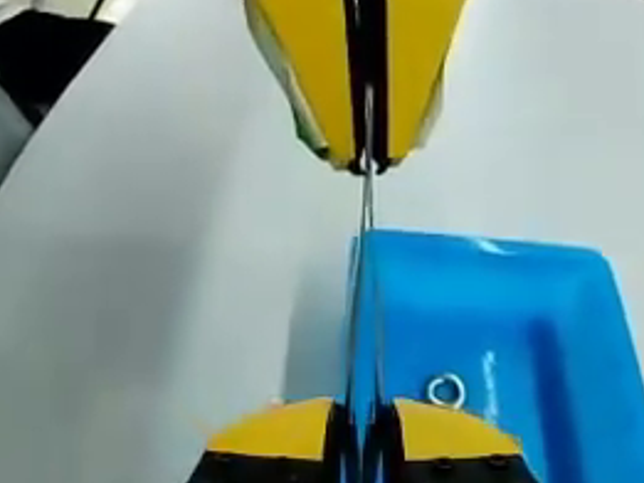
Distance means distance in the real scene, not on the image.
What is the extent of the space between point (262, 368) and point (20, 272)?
5.57 inches

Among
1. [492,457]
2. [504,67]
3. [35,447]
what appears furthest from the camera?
[504,67]

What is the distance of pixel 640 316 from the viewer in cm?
26.5

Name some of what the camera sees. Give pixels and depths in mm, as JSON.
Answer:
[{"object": "washer", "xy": [442, 390], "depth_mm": 230}, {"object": "container", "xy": [561, 306], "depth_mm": 242}]

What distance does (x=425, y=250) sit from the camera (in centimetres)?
22.3

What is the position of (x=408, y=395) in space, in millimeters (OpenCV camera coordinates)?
(38, 71, 228)

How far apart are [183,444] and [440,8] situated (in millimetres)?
194

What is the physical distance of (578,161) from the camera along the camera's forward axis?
35.2cm

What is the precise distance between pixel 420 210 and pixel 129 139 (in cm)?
19.4

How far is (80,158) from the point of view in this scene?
31.0 cm

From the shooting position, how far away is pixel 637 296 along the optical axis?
27.4 cm

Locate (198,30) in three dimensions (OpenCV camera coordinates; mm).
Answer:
(-112, -182, 425)

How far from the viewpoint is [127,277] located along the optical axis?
0.258 m

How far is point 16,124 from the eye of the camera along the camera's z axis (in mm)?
310

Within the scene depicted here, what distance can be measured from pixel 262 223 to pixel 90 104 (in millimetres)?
171

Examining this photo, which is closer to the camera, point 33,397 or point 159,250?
point 33,397

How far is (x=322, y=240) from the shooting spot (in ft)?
0.939

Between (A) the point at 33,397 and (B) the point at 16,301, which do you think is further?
(B) the point at 16,301
